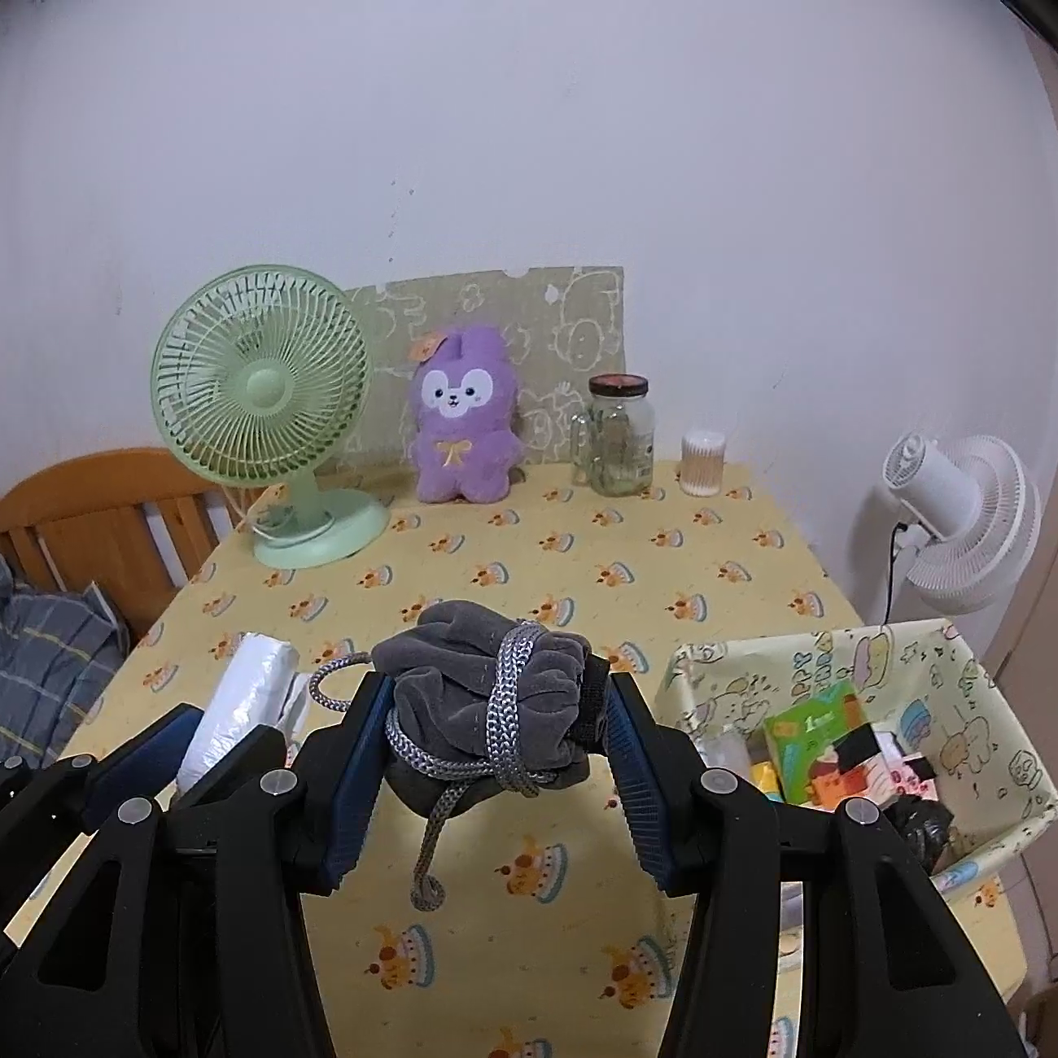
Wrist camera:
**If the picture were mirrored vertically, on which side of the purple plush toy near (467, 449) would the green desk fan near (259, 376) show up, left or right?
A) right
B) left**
B

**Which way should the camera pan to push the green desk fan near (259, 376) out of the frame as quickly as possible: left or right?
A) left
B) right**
B

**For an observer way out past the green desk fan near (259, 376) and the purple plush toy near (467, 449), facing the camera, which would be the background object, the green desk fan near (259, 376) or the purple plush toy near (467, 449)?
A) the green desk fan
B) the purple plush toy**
A

